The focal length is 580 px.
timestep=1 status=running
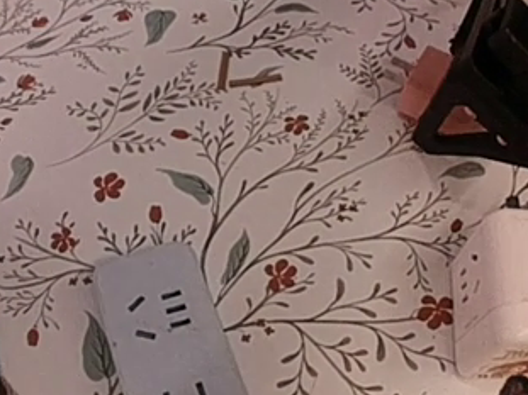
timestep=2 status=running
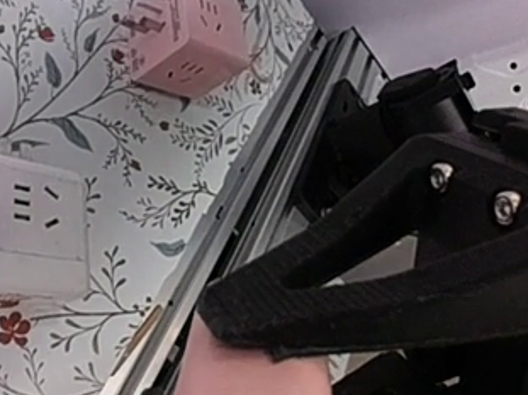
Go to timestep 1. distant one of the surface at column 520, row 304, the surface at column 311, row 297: the surface at column 311, row 297
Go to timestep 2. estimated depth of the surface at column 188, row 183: 38.9 cm
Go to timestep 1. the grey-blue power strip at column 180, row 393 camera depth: 20.6 cm
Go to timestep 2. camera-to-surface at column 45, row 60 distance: 32.3 cm
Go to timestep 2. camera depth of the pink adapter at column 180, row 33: 34.6 cm
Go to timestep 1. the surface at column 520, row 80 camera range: 21.8 cm
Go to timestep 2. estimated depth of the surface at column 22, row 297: 22.5 cm
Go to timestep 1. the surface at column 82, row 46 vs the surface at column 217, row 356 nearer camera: the surface at column 217, row 356
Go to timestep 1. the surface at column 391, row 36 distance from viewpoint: 35.1 cm
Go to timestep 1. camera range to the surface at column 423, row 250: 27.3 cm
